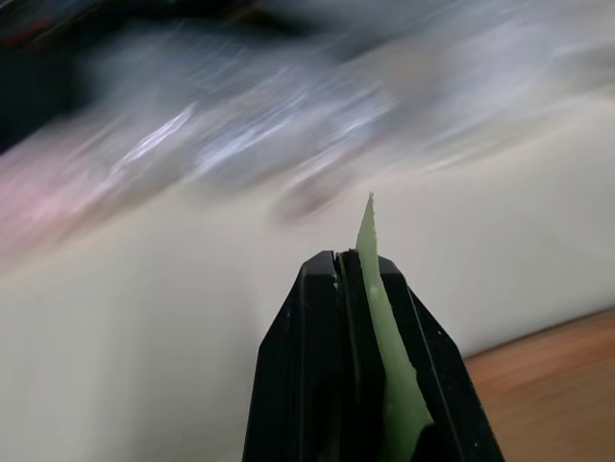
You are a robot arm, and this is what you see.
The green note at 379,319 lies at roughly 6.6 cm from the camera.
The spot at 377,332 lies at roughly 6.5 cm from the camera.
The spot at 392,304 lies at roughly 6.8 cm from the camera.
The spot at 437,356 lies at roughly 6.3 cm from the camera.
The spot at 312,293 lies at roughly 7.1 cm from the camera.
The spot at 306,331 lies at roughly 6.4 cm from the camera.
